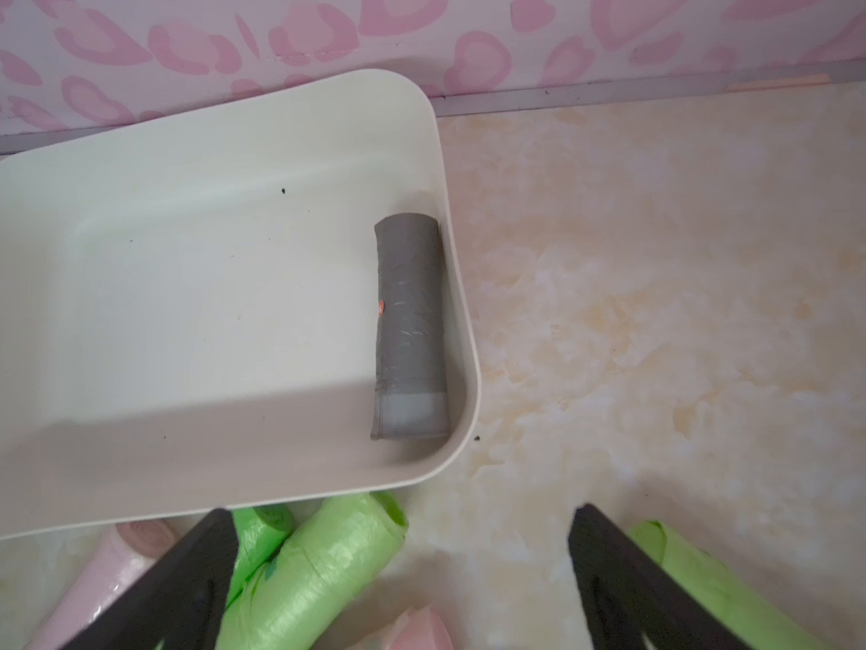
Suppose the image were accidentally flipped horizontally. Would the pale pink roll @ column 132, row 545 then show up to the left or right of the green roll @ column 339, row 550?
right
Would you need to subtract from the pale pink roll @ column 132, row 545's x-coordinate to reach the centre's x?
no
